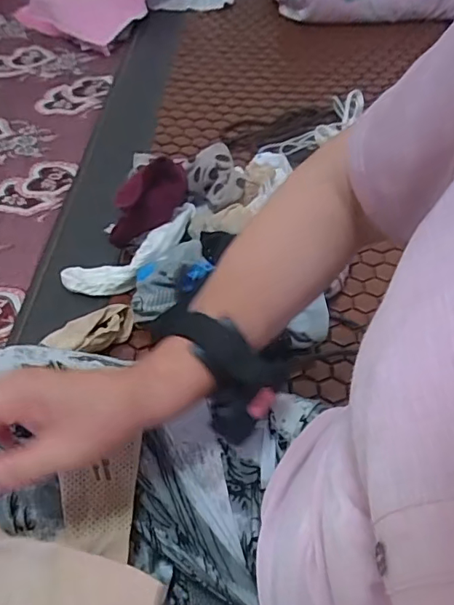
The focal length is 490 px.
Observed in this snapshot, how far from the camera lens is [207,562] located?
1.178 ft

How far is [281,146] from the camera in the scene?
3.061 ft

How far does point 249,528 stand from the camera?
1.140 ft

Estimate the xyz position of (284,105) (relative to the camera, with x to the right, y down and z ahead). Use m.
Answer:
(0.104, -0.342, 1.044)

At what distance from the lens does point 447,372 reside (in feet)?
0.586

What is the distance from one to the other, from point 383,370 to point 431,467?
0.155ft

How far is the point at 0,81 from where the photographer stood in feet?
3.867

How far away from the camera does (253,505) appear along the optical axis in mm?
353

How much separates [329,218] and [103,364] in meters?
0.218

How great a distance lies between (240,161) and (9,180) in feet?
1.296

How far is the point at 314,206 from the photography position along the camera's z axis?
380 mm

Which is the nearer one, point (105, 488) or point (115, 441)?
point (115, 441)

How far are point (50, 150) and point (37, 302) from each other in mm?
404

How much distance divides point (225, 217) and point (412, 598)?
559 mm

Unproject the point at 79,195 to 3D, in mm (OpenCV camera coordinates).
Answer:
(-248, -158, 876)

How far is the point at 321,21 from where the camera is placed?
1267 millimetres

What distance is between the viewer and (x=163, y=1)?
133.3 cm

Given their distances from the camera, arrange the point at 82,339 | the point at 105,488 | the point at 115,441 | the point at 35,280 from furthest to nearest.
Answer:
the point at 35,280 → the point at 82,339 → the point at 105,488 → the point at 115,441

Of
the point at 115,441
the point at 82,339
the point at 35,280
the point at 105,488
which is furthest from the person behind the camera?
the point at 35,280

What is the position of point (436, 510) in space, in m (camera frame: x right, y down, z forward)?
(0.072, 0.073, 0.160)

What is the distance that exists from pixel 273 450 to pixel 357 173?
205 mm

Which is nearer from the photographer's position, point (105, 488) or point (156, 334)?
point (105, 488)

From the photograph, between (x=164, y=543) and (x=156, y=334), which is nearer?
(x=164, y=543)
